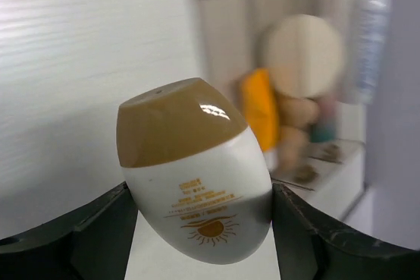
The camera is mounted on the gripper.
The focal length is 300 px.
Guess how far the white-and-brown oval compact @ <194, 175> is from the lens. Measure in cm.
11.8 cm
How far left or right of the fingertips is the white-and-brown oval compact @ <194, 175>, in cm?
left 0.3 cm
